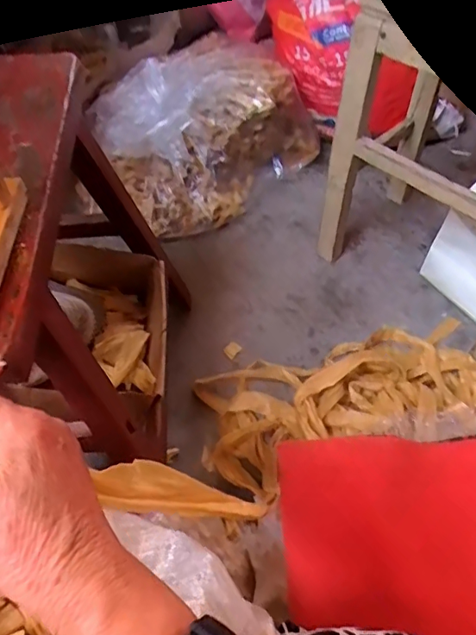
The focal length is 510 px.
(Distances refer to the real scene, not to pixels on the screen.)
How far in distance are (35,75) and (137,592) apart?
50.2 centimetres

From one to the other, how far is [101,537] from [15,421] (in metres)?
0.065

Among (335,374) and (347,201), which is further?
(347,201)

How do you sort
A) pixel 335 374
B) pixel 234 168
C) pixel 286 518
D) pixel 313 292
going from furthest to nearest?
1. pixel 234 168
2. pixel 313 292
3. pixel 335 374
4. pixel 286 518

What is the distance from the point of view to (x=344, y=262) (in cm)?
93.8

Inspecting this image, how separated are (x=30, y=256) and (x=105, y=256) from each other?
310mm

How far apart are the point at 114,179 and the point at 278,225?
1.380 ft

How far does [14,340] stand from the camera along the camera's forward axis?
33.7 centimetres

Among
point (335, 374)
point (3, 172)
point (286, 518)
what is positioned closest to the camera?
point (3, 172)

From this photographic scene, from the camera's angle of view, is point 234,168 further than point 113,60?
No

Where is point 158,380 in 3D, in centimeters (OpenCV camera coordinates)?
(-9.0, 7.1, 57.8)

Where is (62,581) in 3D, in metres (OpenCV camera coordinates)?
(-0.072, 0.108, 0.209)

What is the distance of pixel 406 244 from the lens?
1026mm

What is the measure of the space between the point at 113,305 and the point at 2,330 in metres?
0.342

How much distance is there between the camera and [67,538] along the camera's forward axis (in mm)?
215

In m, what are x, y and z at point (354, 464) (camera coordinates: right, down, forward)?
(0.114, 0.144, 0.500)

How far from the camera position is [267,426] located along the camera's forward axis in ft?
2.224

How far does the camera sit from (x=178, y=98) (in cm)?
87.3

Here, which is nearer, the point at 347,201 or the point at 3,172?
the point at 3,172

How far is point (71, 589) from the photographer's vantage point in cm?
20.9

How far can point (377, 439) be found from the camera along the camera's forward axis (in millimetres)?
514

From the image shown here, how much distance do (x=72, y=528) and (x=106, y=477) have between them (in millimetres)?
123

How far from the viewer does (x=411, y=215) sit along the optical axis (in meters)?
1.025
